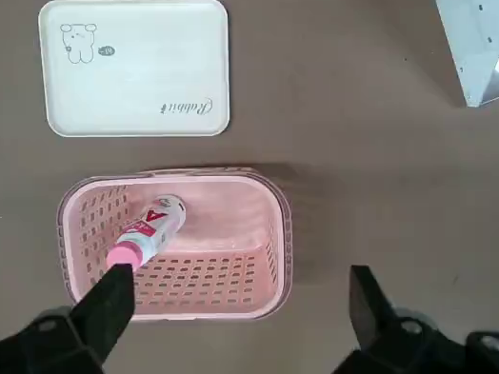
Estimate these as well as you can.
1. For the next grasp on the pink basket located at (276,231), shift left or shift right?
Right, I think.
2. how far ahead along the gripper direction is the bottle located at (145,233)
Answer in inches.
It's 12.4 inches.
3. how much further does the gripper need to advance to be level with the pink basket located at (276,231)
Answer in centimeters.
Approx. 31.3 centimeters.
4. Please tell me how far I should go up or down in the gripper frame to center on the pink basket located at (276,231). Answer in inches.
It's 3.7 inches down.
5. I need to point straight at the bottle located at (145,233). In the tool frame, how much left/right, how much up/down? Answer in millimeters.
Shift 152 millimeters left and 99 millimeters down.
